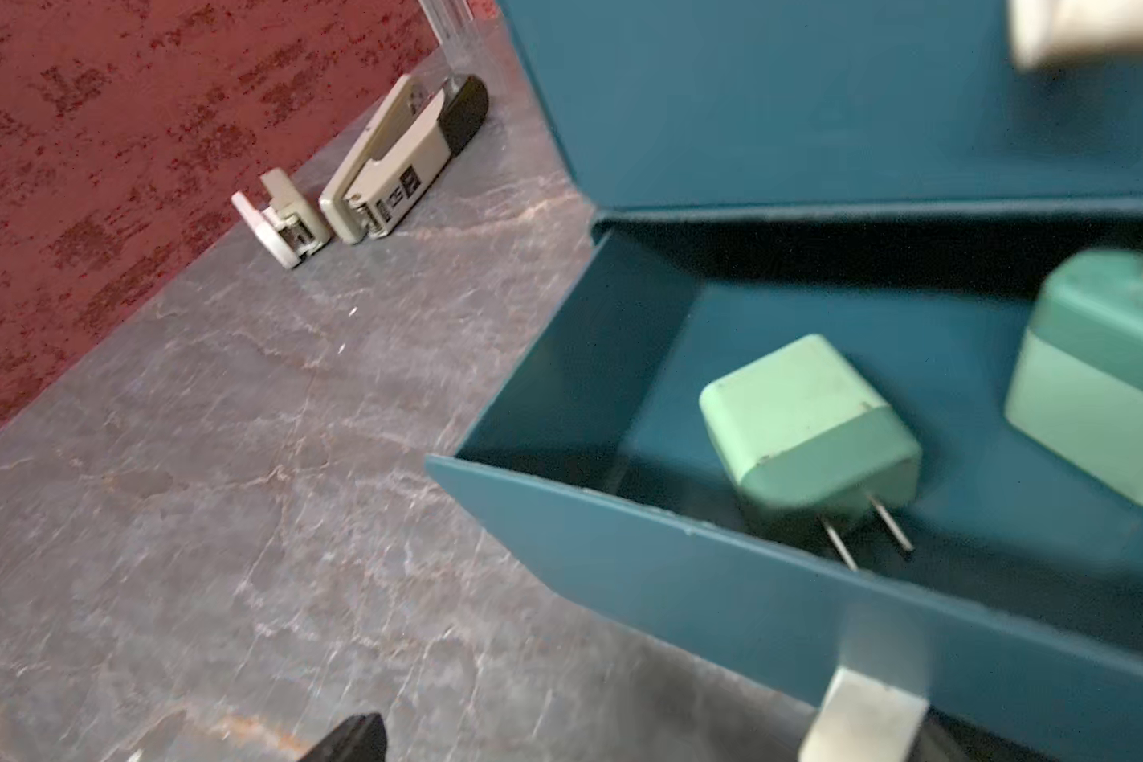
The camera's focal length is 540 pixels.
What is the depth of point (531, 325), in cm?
25.0
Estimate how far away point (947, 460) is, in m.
0.148
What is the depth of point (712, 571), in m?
0.095
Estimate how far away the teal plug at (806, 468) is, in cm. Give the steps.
Real size ~ 4.2 cm
Opposite edges: (742, 500), (902, 421)
Size in the image = sqrt((902 - 742)**2 + (500 - 421)**2) = 178 px
Depth = focal length * real size / size in the image = 540 * 4.2 / 178 = 12.7 cm
